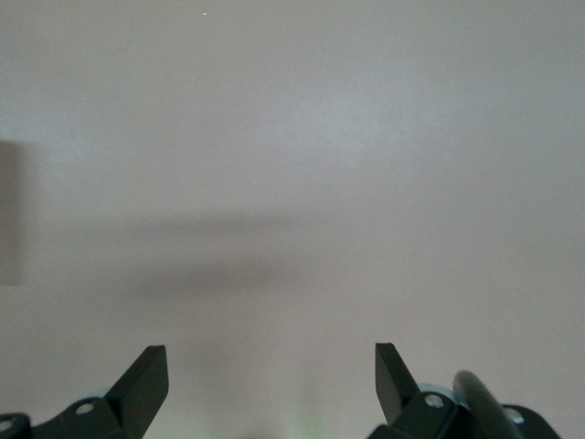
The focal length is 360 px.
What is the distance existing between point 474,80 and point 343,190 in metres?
0.279

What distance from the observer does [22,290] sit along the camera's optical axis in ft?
2.069

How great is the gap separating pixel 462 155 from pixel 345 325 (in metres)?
0.356

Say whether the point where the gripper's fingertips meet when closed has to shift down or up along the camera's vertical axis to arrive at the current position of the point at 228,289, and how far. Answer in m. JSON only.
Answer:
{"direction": "down", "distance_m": 0.062}

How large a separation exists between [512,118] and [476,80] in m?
0.087

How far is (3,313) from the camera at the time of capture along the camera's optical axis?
0.636m

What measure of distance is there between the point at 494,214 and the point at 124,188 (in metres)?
0.637

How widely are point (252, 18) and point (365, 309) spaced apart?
1.720ft

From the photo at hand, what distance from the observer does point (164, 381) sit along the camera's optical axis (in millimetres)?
148

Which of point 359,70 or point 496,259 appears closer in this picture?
point 359,70

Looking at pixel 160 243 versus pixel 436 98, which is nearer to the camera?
pixel 436 98

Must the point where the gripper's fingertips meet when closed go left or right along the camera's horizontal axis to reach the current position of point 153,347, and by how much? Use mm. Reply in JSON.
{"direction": "left", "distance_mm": 50}

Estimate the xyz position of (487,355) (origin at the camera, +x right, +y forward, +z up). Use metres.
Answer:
(0.354, 0.644, -0.247)

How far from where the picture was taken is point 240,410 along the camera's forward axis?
0.664 metres

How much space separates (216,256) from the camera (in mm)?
620

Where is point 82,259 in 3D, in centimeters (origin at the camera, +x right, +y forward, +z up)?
(-37.6, 62.2, -6.8)

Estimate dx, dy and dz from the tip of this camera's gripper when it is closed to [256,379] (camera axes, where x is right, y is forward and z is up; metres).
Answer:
(-0.061, 0.490, -0.234)

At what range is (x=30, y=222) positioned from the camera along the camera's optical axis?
0.612 meters

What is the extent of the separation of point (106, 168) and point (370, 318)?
53.0cm

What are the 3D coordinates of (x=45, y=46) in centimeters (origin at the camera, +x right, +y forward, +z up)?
(-40.5, 56.9, 28.4)

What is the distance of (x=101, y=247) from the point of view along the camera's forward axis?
24.38 inches

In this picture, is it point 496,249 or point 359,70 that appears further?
point 496,249

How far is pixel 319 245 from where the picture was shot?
61.6 centimetres

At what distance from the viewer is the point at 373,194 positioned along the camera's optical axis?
603 mm

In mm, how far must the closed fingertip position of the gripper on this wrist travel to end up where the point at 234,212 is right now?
460
